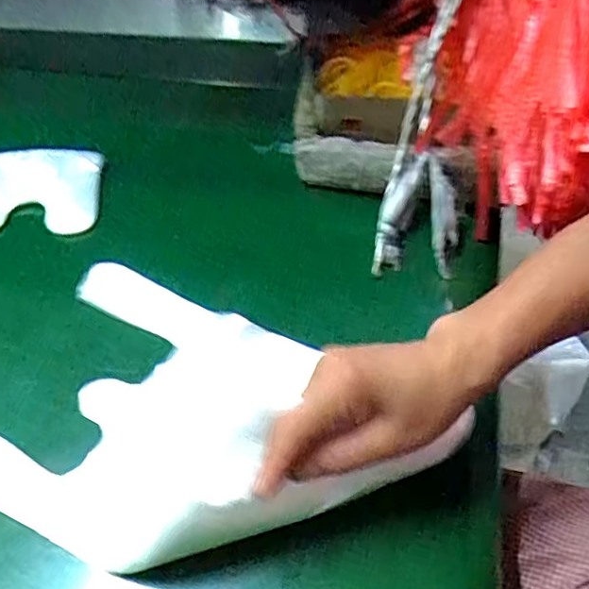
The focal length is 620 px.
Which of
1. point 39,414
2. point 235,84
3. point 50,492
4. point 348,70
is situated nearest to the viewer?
point 50,492

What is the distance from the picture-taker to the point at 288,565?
0.371 meters

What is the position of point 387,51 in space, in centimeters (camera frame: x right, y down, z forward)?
(8.2, -21.3, 57.0)

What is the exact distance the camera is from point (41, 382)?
46.5 centimetres

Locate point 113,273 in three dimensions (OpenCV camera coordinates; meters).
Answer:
(-0.148, -0.016, 0.514)

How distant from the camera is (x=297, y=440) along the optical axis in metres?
0.318

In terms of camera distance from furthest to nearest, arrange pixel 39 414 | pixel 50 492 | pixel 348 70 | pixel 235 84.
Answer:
pixel 235 84 → pixel 348 70 → pixel 39 414 → pixel 50 492

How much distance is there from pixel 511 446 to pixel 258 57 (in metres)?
0.549

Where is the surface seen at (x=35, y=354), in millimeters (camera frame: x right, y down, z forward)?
(-201, 47, 483)

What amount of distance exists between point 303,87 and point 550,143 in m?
0.248

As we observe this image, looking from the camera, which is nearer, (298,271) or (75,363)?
(75,363)

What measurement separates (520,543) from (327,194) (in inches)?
13.72

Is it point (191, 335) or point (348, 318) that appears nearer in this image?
point (191, 335)

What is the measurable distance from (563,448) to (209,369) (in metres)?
0.891

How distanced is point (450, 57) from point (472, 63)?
20 millimetres

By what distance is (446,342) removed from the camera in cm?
34.3

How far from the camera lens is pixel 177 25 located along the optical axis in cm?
65.7

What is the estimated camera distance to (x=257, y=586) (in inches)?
14.32

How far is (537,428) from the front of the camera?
29.90 inches

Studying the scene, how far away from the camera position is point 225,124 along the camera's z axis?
0.706 metres

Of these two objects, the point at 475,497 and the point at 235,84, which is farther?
the point at 235,84

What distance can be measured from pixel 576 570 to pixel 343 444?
25.0 centimetres

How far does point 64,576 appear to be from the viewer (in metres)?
0.368
